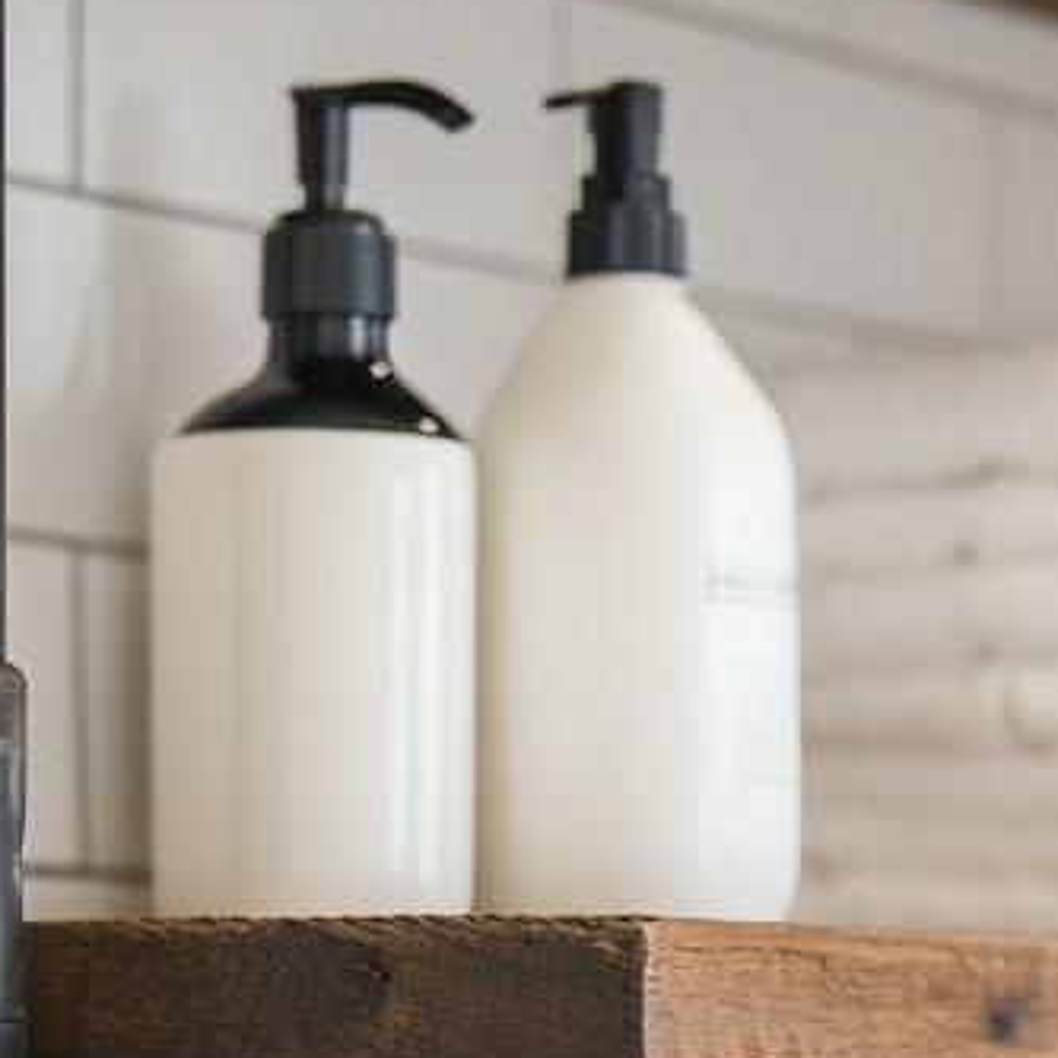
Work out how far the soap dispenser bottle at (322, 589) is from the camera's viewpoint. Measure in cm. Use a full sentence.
Measured from the camera, the soap dispenser bottle at (322, 589) is 159.4 centimeters away.

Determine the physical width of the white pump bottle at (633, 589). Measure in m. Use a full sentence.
A gripper closing on the white pump bottle at (633, 589) needs an opening of about 0.069 meters.

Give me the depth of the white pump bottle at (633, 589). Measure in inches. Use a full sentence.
Along the camera's viewing axis, the white pump bottle at (633, 589) is 62.6 inches out.

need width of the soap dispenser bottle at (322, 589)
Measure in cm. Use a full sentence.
The width of the soap dispenser bottle at (322, 589) is 7.3 centimeters.

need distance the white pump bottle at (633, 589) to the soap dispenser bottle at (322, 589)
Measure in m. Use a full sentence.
The white pump bottle at (633, 589) and the soap dispenser bottle at (322, 589) are 0.070 meters apart.

